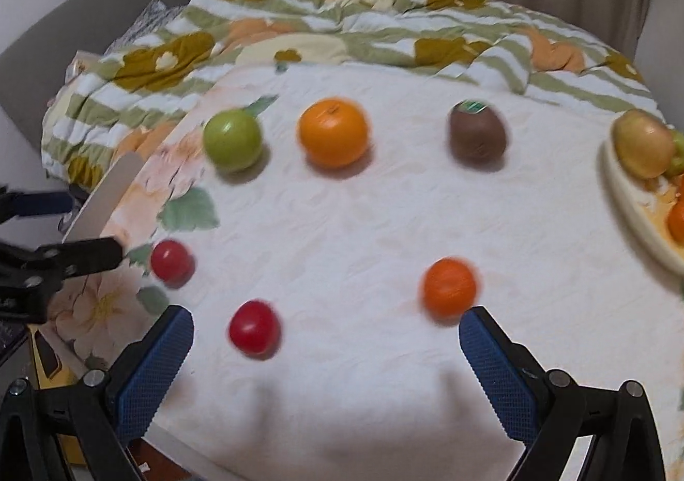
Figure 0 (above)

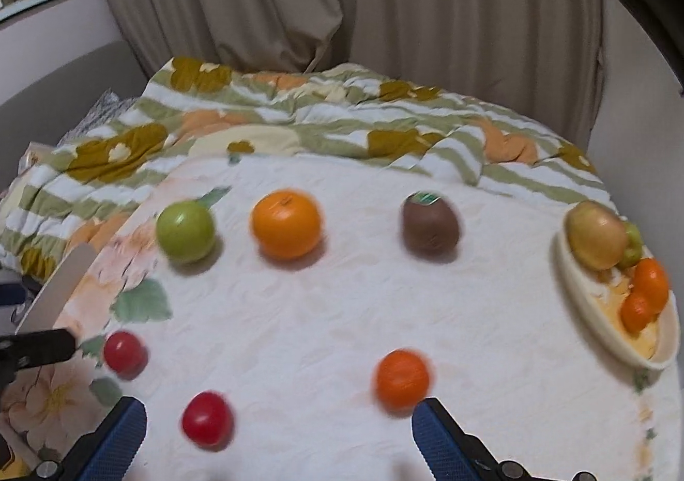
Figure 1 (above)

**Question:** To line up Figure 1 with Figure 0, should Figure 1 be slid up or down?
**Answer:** up

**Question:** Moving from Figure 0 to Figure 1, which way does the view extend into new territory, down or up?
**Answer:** up

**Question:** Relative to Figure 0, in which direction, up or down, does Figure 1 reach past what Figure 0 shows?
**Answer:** up

